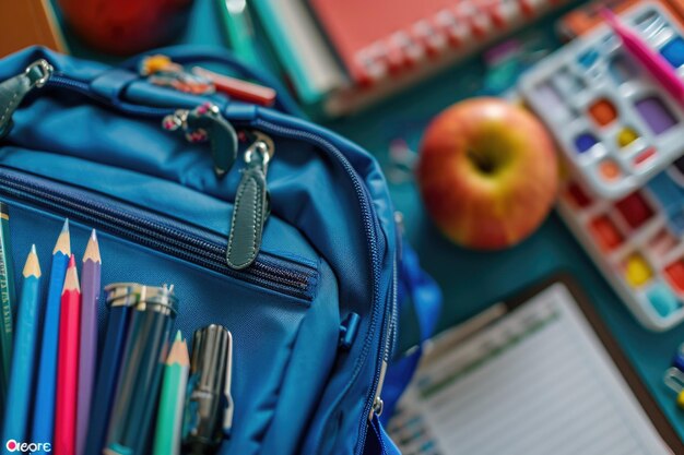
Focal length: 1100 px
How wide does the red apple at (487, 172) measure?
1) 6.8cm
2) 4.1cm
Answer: 1) 6.8cm
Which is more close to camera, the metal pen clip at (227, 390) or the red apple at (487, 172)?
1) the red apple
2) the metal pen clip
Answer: 2) the metal pen clip
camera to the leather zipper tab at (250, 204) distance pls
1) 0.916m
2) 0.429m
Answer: 2) 0.429m
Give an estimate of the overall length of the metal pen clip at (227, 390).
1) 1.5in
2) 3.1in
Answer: 1) 1.5in
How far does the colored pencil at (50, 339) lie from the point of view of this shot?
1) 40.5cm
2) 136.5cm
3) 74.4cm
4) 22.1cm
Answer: 1) 40.5cm
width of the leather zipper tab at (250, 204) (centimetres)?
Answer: 1.4cm
